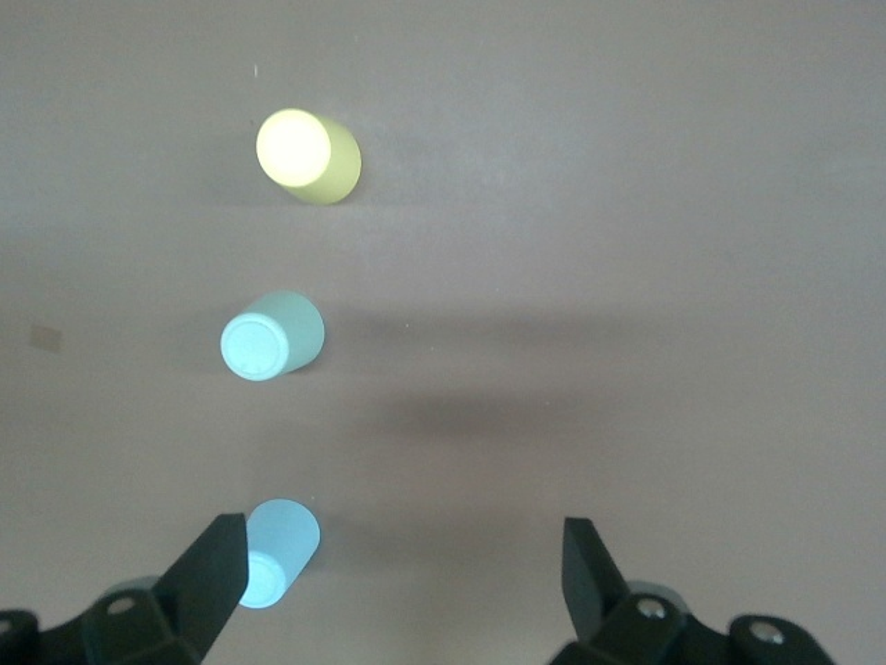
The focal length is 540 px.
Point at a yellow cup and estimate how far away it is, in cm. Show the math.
Position in the image: (306, 151)
Edge pixels: (290, 191), (326, 118)
Size in pixels = sqrt((326 - 290)^2 + (191 - 118)^2) = 81 px
Actual size ≈ 6.2 cm
Distance from the camera = focal length * actual size / size in pixels = 540 * 6.2 / 81 = 41.3 cm
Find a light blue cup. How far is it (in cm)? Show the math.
Position in the image: (278, 333)
Edge pixels: (255, 303), (289, 371)
Size in pixels = sqrt((289 - 255)^2 + (371 - 303)^2) = 76 px
Actual size ≈ 6.3 cm
Distance from the camera = focal length * actual size / size in pixels = 540 * 6.3 / 76 = 44.8 cm
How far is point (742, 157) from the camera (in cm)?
47.4
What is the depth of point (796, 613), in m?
0.56
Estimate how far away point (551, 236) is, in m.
0.49
